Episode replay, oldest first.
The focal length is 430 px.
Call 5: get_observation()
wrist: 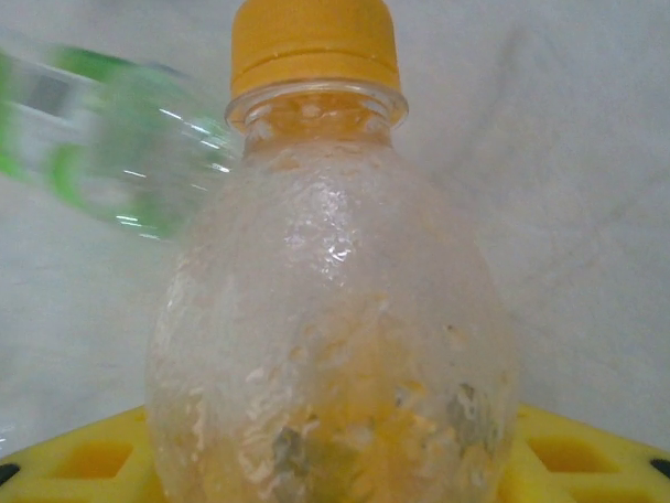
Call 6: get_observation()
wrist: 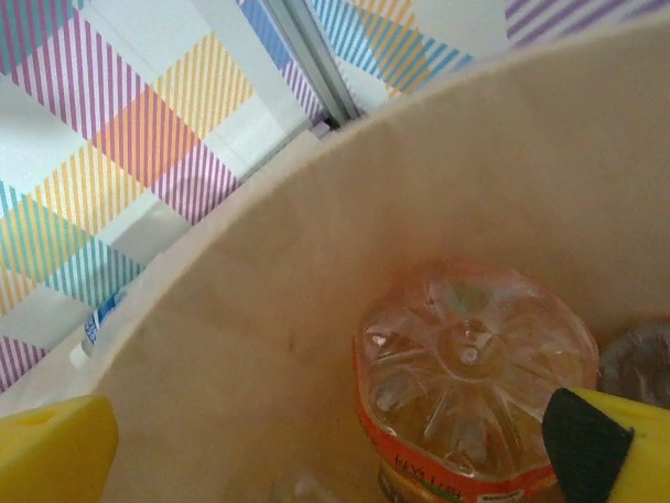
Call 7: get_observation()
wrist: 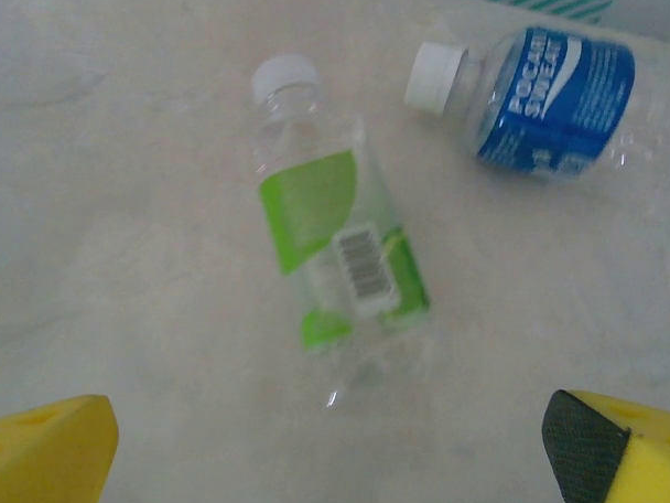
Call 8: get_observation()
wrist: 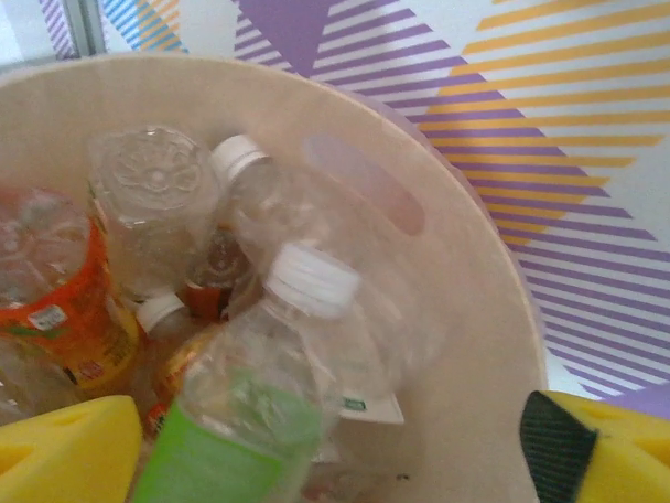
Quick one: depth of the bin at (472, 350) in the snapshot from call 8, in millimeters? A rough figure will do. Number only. 208
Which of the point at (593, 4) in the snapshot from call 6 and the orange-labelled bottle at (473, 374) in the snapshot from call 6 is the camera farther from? point at (593, 4) in the snapshot from call 6
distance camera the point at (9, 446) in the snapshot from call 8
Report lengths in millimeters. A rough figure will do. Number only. 68
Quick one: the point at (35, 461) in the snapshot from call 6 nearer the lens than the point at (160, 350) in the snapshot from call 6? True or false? true
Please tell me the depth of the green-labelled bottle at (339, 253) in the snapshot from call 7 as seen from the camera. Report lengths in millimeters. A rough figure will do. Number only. 168
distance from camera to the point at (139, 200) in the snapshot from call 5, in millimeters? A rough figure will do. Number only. 149
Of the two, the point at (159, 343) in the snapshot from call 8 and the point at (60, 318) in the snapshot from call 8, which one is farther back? point at (159, 343) in the snapshot from call 8
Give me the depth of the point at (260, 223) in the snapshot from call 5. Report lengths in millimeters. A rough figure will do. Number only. 63
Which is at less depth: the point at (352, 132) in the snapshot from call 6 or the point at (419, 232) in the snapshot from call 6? point at (352, 132) in the snapshot from call 6
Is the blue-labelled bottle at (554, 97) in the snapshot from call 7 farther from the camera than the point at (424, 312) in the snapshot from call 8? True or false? false
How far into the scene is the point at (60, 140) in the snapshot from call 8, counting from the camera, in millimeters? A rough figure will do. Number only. 195
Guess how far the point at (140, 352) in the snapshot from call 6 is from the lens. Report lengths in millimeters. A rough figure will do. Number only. 100
